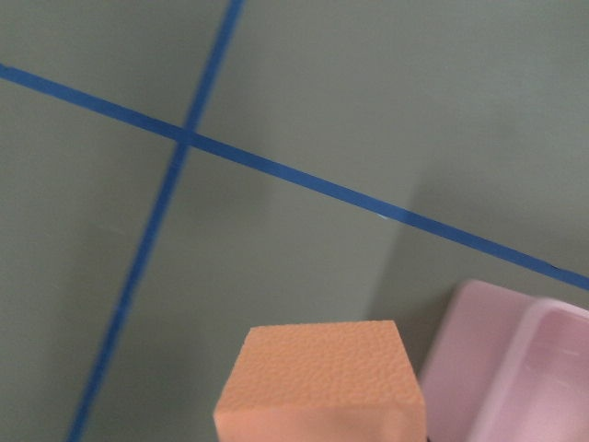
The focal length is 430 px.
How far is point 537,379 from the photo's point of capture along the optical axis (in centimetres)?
33.0

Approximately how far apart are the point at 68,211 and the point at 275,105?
0.16m

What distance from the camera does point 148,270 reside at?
304mm

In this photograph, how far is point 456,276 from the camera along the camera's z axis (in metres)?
0.32

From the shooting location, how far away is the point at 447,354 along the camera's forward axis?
31.4 cm

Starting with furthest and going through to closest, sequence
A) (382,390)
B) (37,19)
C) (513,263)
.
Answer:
(513,263) → (37,19) → (382,390)

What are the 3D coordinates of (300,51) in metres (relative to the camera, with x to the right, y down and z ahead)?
(0.004, -0.119, 0.297)

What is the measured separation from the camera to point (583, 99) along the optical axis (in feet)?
1.03

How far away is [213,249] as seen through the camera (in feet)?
1.00

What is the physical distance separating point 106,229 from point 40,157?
0.07 meters

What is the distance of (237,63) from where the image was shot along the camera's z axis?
0.968ft

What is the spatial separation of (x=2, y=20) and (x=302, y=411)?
32.3 centimetres

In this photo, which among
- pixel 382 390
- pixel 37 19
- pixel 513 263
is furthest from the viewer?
pixel 513 263

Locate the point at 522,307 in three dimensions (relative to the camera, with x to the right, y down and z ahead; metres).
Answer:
(0.148, 0.055, 0.277)

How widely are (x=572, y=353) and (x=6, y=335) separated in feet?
1.39

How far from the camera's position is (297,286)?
1.027 ft

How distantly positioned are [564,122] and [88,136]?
342 millimetres

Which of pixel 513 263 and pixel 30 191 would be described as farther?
pixel 513 263

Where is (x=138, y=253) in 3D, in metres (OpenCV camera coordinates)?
(-0.110, 0.022, 0.303)

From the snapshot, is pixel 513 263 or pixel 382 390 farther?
pixel 513 263

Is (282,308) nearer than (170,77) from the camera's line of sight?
No

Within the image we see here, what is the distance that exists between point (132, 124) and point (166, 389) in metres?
0.19

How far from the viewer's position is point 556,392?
0.33m
